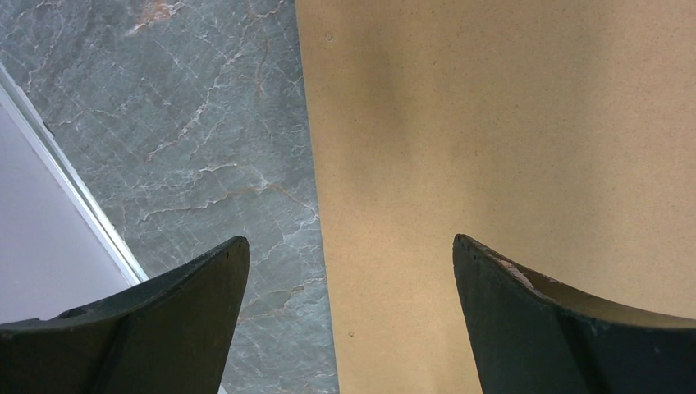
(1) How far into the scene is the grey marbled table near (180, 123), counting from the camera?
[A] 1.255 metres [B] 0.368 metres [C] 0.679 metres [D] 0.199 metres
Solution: D
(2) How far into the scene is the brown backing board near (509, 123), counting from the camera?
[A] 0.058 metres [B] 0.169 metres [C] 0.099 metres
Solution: B
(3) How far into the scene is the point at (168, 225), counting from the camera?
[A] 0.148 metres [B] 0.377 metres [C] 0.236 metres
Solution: C
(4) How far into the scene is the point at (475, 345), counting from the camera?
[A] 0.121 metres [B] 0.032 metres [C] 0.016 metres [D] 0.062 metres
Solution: A
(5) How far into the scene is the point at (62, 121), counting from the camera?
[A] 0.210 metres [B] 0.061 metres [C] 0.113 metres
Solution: A
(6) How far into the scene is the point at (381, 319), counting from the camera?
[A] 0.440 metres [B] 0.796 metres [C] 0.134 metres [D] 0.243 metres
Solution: D
